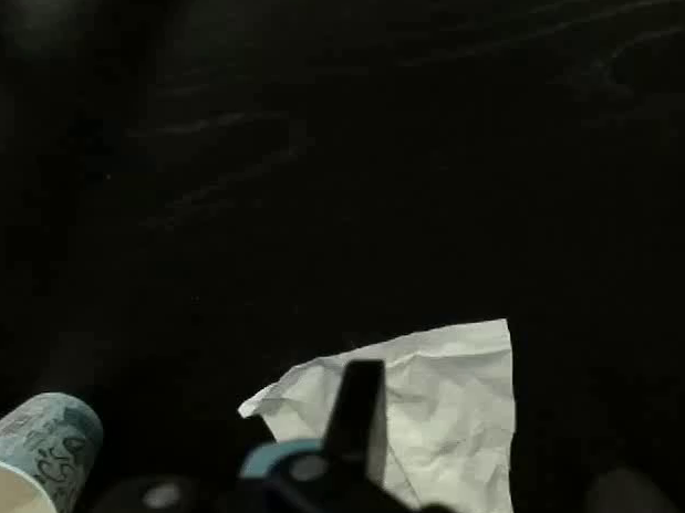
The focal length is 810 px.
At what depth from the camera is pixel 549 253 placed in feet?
1.751

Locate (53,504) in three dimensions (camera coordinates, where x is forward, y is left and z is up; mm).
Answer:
(482, 164, -143)

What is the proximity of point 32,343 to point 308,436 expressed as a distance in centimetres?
19.6

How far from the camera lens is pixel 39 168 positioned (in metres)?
0.544

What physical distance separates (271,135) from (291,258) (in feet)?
0.265

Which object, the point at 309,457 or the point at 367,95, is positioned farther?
the point at 367,95

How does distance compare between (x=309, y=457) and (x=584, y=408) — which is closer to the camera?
(x=309, y=457)

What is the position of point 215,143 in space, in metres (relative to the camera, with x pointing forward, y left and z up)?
(0.531, 0.078, 0.071)

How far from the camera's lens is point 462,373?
1.835 feet

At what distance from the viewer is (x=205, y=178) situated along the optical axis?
53.8 centimetres

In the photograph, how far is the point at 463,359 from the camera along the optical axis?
556 mm

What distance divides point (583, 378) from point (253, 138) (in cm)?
27.7

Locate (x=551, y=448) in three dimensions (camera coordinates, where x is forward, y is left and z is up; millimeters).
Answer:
(572, -152, -140)

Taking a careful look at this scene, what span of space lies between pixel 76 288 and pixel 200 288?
8.1 cm

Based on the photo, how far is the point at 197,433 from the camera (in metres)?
0.588

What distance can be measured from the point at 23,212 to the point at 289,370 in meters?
0.198

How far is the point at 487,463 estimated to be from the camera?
577 millimetres

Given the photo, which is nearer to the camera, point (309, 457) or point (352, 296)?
point (309, 457)

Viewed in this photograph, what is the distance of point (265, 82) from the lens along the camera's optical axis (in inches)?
20.42

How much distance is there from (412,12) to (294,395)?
266 mm

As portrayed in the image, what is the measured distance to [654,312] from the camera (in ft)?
1.768
